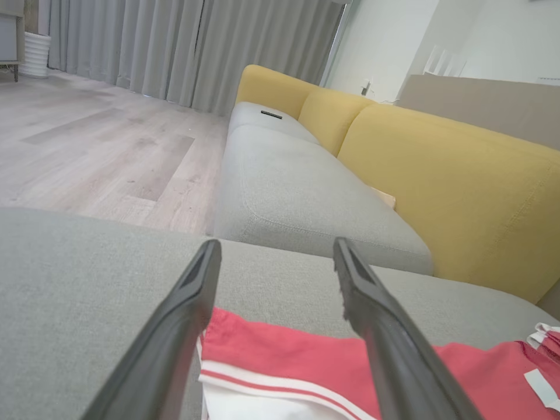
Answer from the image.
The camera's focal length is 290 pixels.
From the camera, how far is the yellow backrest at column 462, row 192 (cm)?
79.8cm

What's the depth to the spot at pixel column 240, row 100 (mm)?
2837mm

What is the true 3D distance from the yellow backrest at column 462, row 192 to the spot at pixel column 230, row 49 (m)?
3.274m

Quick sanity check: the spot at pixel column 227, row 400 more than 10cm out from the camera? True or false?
true

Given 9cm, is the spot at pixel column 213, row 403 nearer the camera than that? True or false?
false

